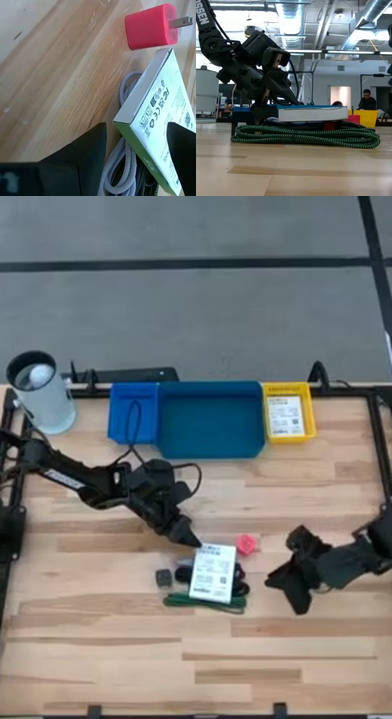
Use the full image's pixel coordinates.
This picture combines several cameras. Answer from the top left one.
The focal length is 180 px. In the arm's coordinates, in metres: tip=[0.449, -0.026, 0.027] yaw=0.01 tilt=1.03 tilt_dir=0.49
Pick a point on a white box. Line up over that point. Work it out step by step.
White box: pixel (159, 109)
Going straight down, the gripper lands at: (135, 130)
Offset right in the image ≈ 0.030 m
Offset up in the image ≈ 0.013 m
Image right, in the arm's axes = (cos(yaw), sin(yaw)) = (cos(0.01), sin(0.01)) = (1.000, 0.010)
Image up, in the arm's axes = (-sin(yaw), cos(yaw)) = (-0.010, 1.000)
Move = offset right × image right + offset up × image up = 0.030 × (1.000, 0.010) + 0.013 × (-0.010, 1.000) = (0.030, 0.013) m
Target = tip + move = (0.449, -0.026) + (0.030, 0.013) = (0.479, -0.013) m
Distance to move = √(0.030² + 0.013²) = 0.033 m
Lined up already (within 0.02 m)? 0.033 ≥ 0.02, so no
